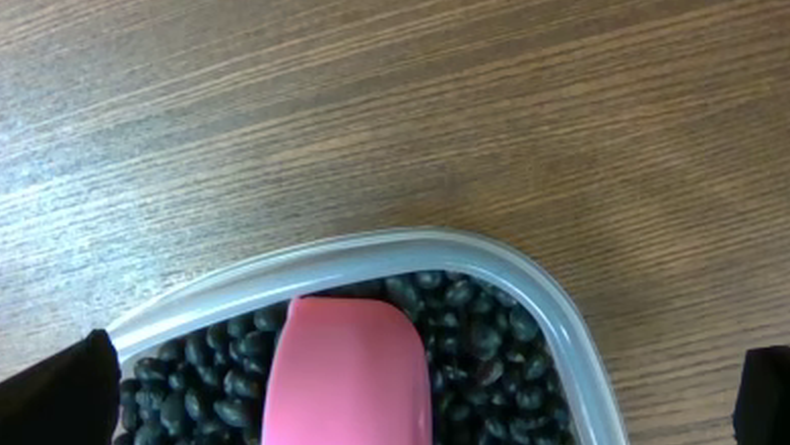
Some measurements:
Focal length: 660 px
How much further along its pointing direction must the tool tip go to reach the level of the pink scoop? Use inches. Answer: 2.1 inches
Which way should I jog the tool to line it up with the pink scoop, left or right? Answer: Left
What's the image-vertical offset of the pink scoop from the gripper's line in the wrist camera? Use inches. Answer: 2.4 inches down
